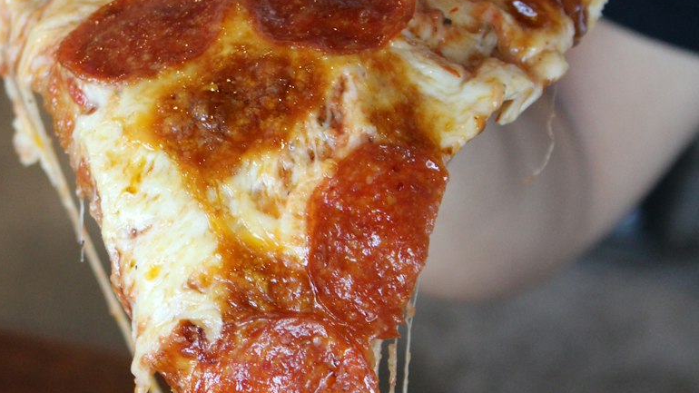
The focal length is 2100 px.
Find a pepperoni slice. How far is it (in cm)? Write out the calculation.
Location: (374, 233)
Opposite edges: (352, 328), (394, 143)
Apparent size = √((394 − 352)² + (328 − 143)²) = 190 px
True size ≈ 3.9 cm
Distance = focal length × true size / apparent size = 2100 × 3.9 / 190 = 43.1 cm
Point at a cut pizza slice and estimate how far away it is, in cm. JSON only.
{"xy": [276, 112], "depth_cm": 44.4}
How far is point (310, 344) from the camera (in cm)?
42.1
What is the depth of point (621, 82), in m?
0.645
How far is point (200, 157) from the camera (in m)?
0.440
